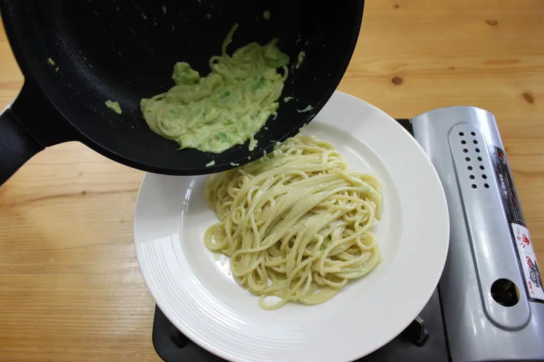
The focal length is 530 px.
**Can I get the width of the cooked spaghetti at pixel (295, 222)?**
Approx. 0.146 metres

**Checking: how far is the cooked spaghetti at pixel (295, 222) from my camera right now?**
Approx. 0.462 metres

